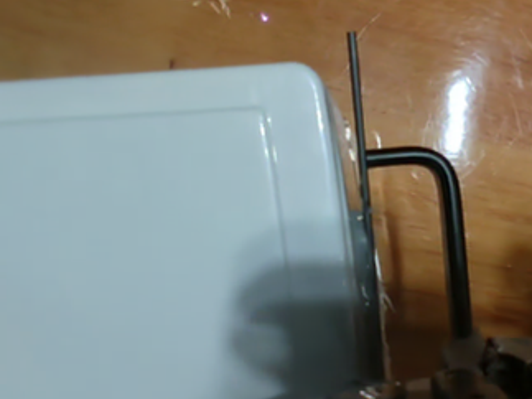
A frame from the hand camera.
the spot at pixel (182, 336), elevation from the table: 20.2 centimeters
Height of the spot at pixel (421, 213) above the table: 0.0 centimeters
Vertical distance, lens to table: 38.6 centimeters
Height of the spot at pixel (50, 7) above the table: 0.0 centimeters
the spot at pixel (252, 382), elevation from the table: 20.2 centimeters
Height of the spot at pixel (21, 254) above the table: 20.2 centimeters
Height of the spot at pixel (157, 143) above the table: 20.2 centimeters
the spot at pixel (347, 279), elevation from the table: 20.0 centimeters
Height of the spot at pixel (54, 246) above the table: 20.2 centimeters
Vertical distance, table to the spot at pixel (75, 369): 20.2 centimeters
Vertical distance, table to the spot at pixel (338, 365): 20.1 centimeters
